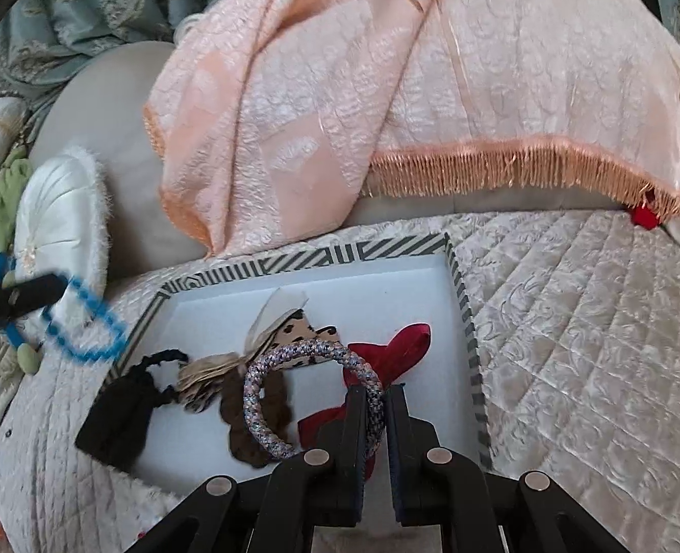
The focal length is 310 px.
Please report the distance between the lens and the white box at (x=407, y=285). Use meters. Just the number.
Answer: 0.270
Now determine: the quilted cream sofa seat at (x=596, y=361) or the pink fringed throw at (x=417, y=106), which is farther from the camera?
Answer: pink fringed throw
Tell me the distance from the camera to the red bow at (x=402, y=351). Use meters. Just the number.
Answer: 0.180
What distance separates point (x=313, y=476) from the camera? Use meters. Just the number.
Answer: 0.065
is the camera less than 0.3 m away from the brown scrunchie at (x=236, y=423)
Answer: Yes
